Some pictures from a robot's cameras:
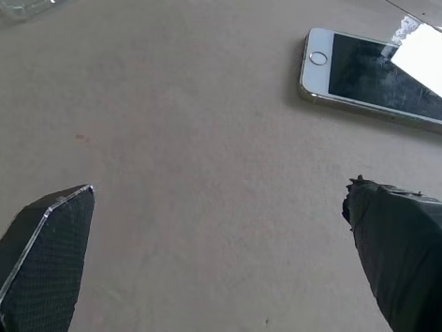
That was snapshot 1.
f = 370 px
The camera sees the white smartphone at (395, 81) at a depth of 0.218 metres.
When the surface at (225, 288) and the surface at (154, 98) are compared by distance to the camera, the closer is the surface at (225, 288).
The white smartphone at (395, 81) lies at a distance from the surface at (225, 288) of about 0.153 metres.
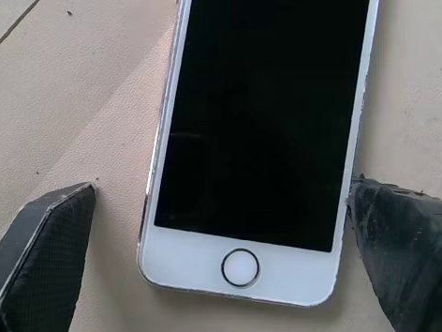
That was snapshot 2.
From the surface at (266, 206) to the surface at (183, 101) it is 0.036 metres.
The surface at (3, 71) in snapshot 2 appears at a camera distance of 0.099 metres.
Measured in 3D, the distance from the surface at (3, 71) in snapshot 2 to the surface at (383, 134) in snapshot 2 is 0.112 metres.
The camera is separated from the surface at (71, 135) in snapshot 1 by 0.178 metres.
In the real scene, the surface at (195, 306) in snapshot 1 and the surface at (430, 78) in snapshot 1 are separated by 0.186 metres, point to point.
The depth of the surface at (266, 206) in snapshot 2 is 0.101 metres.
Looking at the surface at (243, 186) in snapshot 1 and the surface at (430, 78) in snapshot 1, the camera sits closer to the surface at (243, 186) in snapshot 1.
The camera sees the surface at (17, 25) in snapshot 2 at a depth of 0.100 metres.
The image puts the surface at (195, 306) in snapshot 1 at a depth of 0.145 metres.
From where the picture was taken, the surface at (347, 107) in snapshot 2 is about 0.105 metres away.
